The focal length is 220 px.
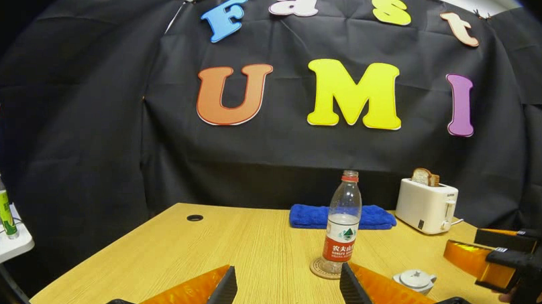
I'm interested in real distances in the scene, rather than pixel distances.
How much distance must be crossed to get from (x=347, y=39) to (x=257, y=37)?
359 millimetres

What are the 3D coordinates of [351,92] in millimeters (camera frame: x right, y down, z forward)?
(271, -246, 687)

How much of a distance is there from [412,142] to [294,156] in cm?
42.9

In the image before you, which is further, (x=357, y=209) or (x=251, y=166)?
(x=251, y=166)

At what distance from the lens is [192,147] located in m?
0.76

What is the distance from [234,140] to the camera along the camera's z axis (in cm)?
74.5

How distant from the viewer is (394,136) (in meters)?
0.65

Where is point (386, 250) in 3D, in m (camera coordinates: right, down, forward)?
(0.264, 0.251, 0.393)

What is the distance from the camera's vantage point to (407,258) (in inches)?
13.40

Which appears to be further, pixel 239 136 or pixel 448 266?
pixel 239 136

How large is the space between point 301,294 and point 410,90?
79.7cm

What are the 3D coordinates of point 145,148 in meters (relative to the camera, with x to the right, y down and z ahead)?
(-0.502, -0.031, 0.758)

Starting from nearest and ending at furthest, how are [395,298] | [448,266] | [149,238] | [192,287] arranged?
1. [395,298]
2. [192,287]
3. [448,266]
4. [149,238]

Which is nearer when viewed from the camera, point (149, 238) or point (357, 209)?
point (357, 209)

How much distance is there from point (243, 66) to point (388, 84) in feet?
1.78

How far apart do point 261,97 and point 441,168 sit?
739 mm

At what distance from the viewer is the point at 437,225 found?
0.44 m

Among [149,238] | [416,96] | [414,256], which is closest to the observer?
[414,256]

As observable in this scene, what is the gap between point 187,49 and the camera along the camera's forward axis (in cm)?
80.1

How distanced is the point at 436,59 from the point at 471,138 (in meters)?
0.40

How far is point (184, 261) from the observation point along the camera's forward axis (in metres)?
0.34

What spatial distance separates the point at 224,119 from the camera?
2.482 feet

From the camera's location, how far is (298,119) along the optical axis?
72.3 cm
